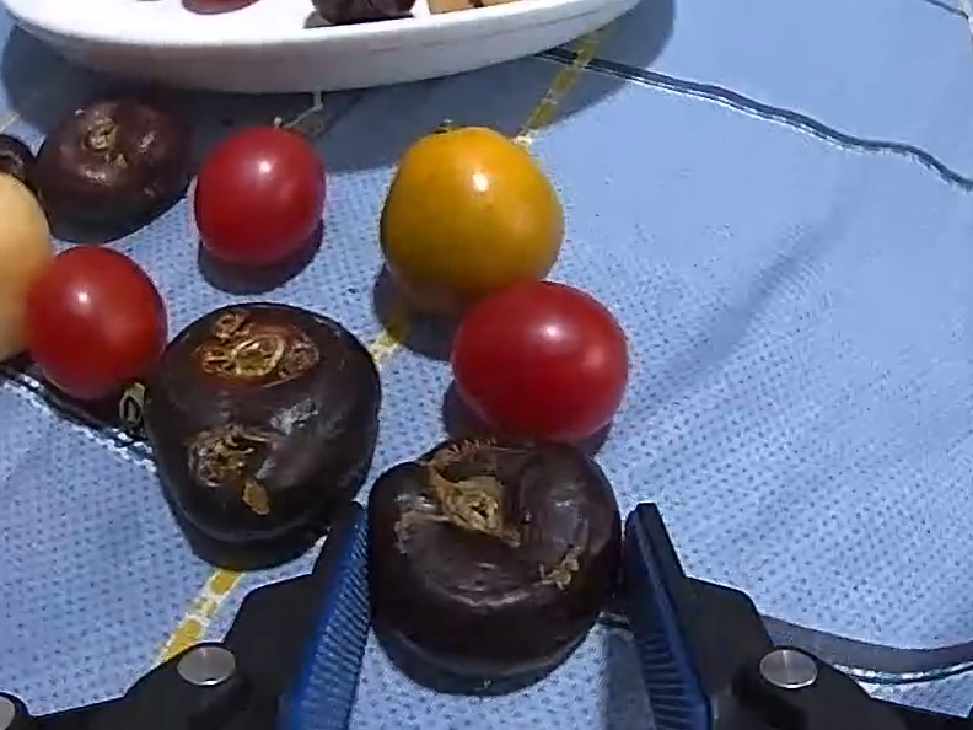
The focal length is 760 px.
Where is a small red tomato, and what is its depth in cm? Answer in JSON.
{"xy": [535, 358], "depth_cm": 12.6}
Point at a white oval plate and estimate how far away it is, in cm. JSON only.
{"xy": [254, 48], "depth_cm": 15.8}
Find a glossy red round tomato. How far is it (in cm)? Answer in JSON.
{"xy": [262, 181], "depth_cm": 15.1}
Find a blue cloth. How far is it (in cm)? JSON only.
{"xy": [807, 209], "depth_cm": 19.2}
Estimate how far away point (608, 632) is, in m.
0.12
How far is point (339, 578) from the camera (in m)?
0.10
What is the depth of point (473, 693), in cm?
11.2
